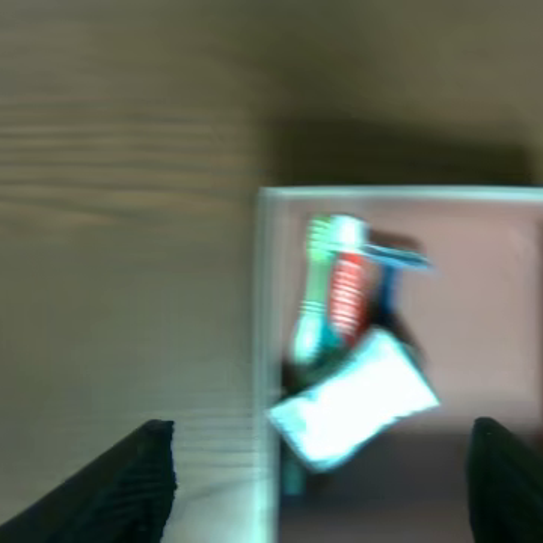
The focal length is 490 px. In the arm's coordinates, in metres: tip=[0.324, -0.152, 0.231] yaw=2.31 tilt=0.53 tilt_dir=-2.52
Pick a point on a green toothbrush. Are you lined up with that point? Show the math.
Green toothbrush: pixel (311, 326)
Spot straight below the gripper: (284, 344)
Offset right in the image ≈ 0.018 m
Offset up in the image ≈ 0.012 m
Image right, in the arm's axes = (cos(yaw), sin(yaw)) = (cos(2.31), sin(2.31)) = (-0.674, 0.739)
Image up, in the arm's axes = (-sin(yaw), cos(yaw)) = (-0.739, -0.674)
Move = offset right * image right + offset up * image up = 0.018 * (-0.674, 0.739) + 0.012 * (-0.739, -0.674) = (-0.021, 0.005) m
Goal = tip + move = (0.324, -0.152) + (-0.021, 0.005) = (0.303, -0.147) m
Distance to move = sqrt((-0.021)^2 + 0.005^2) = 0.022 m
Lined up (within 0.02 m)? 0.022 >= 0.02, so no
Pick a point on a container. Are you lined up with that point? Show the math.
Container: pixel (519, 317)
Spot straight below the gripper: (284, 344)
Offset right in the image ≈ 0.166 m
Offset up in the image ≈ 0.018 m
Image right, in the arm's axes = (cos(yaw), sin(yaw)) = (cos(2.31), sin(2.31)) = (-0.674, 0.739)
Image up, in the arm's axes = (-sin(yaw), cos(yaw)) = (-0.739, -0.674)
Move = offset right * image right + offset up * image up = 0.166 * (-0.674, 0.739) + 0.018 * (-0.739, -0.674) = (-0.125, 0.111) m
Goal = tip + move = (0.324, -0.152) + (-0.125, 0.111) = (0.199, -0.041) m
Distance to move = sqrt((-0.125)^2 + 0.111^2) = 0.167 m
Lined up (within 0.02 m)? 0.167 >= 0.02, so no
